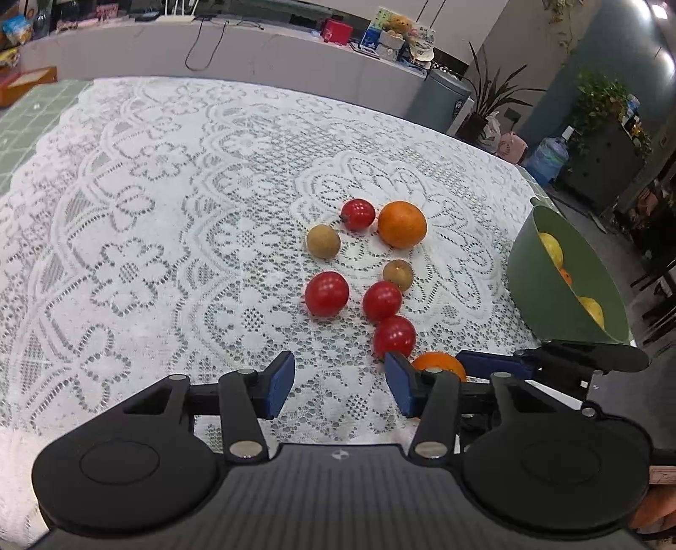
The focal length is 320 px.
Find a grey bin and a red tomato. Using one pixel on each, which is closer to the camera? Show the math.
Grey bin: at (442, 94), depth ≈ 138.2 cm
Red tomato: at (327, 291), depth ≈ 21.4 cm
Compare the depths: 21.4 < 138.2
Answer: red tomato
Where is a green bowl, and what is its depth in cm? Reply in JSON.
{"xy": [550, 308], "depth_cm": 26.0}
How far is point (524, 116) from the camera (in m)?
1.998
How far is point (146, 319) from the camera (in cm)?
17.8
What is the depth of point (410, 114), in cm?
160.6
